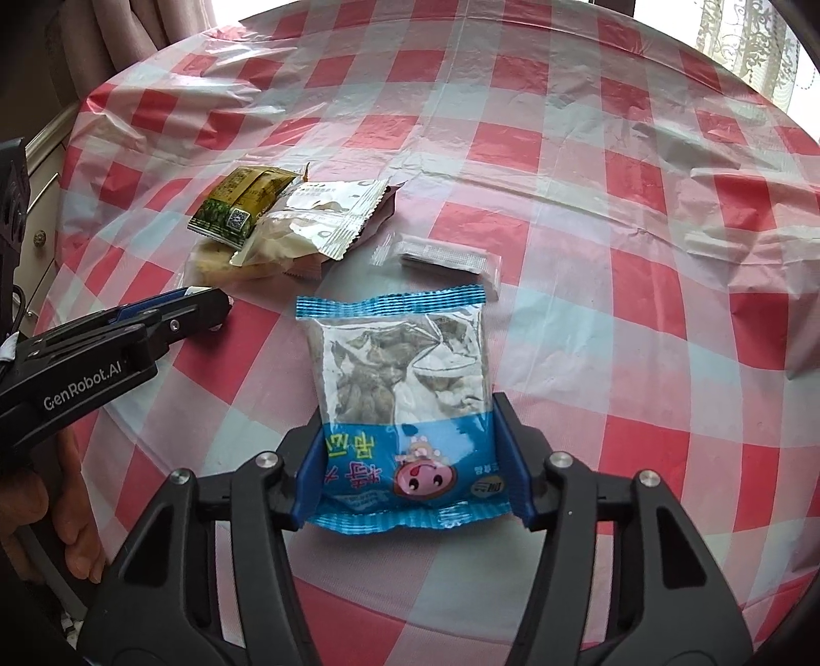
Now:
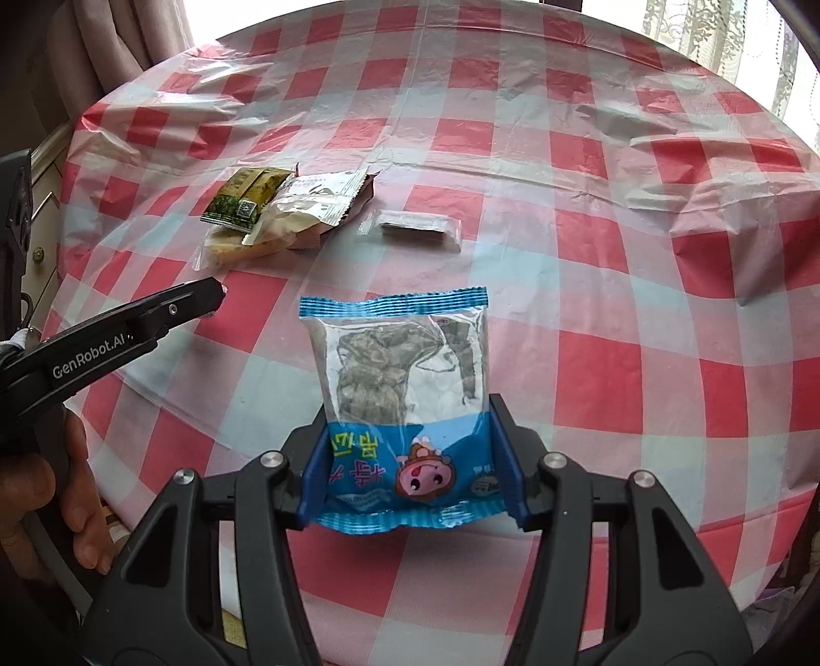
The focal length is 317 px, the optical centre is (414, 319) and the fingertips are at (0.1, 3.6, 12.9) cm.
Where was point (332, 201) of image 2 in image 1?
[339, 221]
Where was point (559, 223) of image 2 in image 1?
[615, 268]
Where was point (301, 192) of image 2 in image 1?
[301, 206]
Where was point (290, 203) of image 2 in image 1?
[286, 220]
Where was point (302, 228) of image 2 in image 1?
[298, 254]
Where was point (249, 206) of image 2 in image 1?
[241, 217]
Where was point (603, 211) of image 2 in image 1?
[662, 255]
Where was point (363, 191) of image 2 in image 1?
[381, 207]
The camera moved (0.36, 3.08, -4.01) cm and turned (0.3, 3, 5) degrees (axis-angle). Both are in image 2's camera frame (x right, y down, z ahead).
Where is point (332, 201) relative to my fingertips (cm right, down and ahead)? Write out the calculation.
Same point in image 1: (339, 221)
Lens distortion: too large to triangulate
Estimated depth ~ 17.9 cm
Right of the camera ~ -5.0 cm
Down from the camera ~ -7.2 cm
Offset = (right, down, depth) - fingertips = (-5.0, -7.2, 17.9) - (0.1, 3.6, 12.9) = (-5.1, -10.8, 5.0) cm
Would the fingertips close on that exact spot? no
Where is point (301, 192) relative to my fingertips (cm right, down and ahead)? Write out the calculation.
Same point in image 1: (301, 206)
Lens distortion: too large to triangulate
Estimated depth ~ 18.9 cm
Right of the camera ~ -7.5 cm
Down from the camera ~ -8.4 cm
Offset = (right, down, depth) - fingertips = (-7.5, -8.4, 18.9) - (0.1, 3.6, 12.9) = (-7.6, -12.0, 6.0) cm
Would the fingertips close on that exact spot? no
